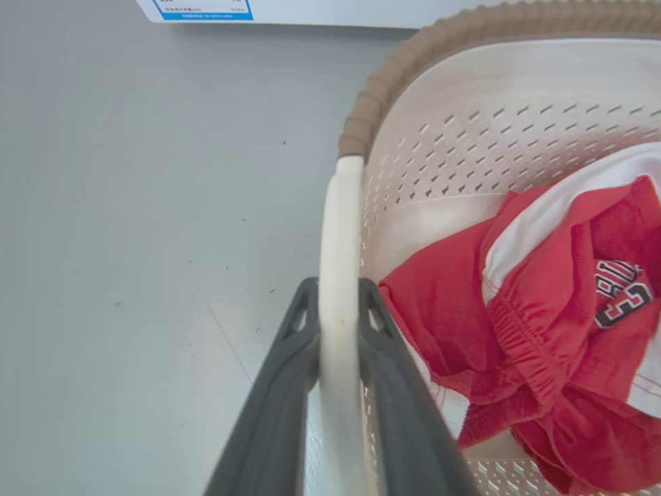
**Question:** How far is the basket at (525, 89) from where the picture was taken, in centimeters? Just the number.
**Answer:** 14.7

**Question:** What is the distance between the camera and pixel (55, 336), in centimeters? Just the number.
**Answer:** 27.2

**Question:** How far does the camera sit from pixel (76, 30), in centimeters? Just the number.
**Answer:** 30.3

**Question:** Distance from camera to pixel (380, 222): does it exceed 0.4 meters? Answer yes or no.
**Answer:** No

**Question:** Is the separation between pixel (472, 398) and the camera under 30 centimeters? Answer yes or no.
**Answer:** Yes

